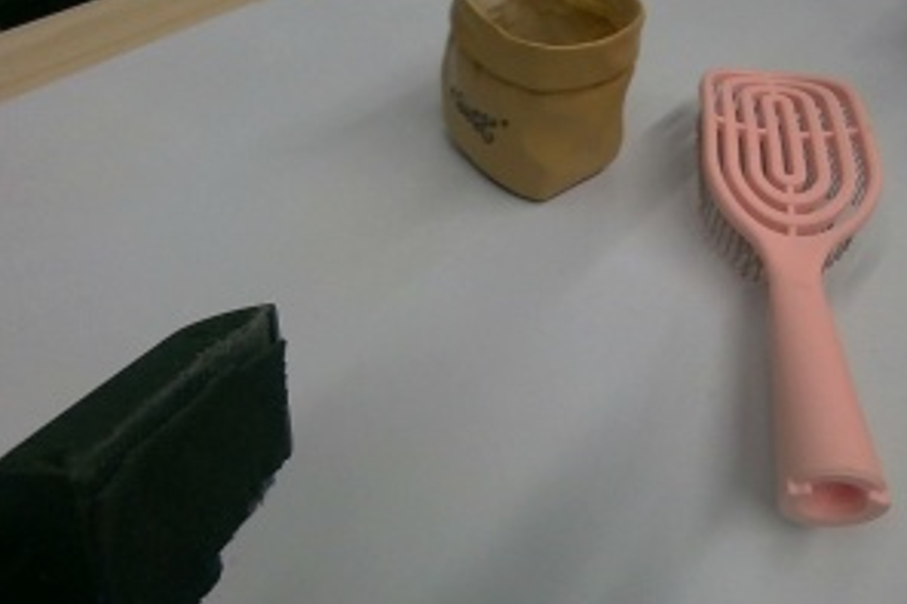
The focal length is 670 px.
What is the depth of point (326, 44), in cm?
35.8
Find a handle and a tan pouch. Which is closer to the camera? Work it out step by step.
Handle: at (834, 492), depth ≈ 19.9 cm
Tan pouch: at (540, 62), depth ≈ 24.0 cm
Comparison: 19.9 < 24.0
Closer: handle
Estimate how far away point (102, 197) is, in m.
0.28
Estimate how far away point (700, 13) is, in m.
0.41
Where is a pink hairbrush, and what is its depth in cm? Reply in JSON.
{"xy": [789, 148], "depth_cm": 28.5}
